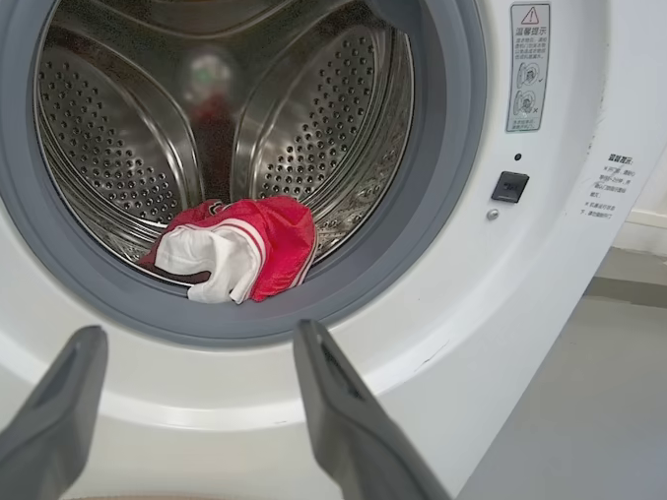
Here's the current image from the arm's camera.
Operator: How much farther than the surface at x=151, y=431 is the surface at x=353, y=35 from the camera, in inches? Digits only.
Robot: 10.1
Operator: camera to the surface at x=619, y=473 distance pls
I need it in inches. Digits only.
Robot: 34.1
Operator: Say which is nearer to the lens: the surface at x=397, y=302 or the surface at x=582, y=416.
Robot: surface at x=397, y=302
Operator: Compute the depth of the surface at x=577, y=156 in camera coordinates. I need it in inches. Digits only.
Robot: 15.0
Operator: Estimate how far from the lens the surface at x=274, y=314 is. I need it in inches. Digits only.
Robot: 15.5
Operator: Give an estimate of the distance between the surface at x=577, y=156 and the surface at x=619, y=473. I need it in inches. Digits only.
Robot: 27.4
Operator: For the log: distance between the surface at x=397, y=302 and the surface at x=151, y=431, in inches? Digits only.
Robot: 9.2
